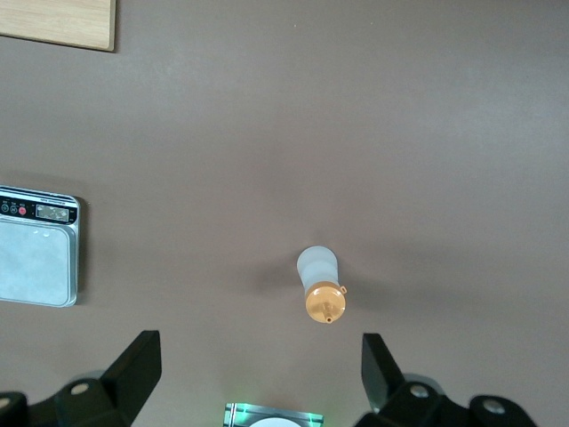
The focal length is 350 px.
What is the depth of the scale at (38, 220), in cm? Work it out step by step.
True span ≈ 19.7 cm
Edge pixels: (40, 191), (40, 304)
Apparent span = 304 - 191 = 113 px
Depth = focal length × true span / apparent span = 350 × 19.7 / 113 = 61.0 cm
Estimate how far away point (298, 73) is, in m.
0.545
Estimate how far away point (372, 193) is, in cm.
58.6
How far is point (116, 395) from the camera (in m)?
0.113
